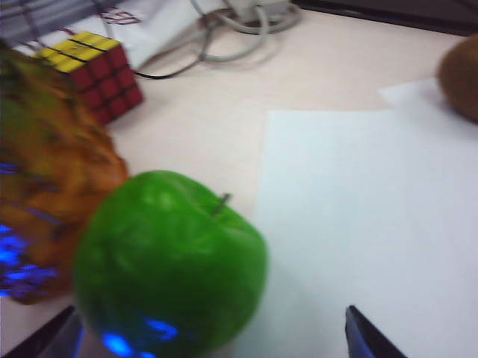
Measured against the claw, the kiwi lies right.
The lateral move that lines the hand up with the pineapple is seven centimetres left.
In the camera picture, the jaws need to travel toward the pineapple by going up.
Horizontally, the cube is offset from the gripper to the left.
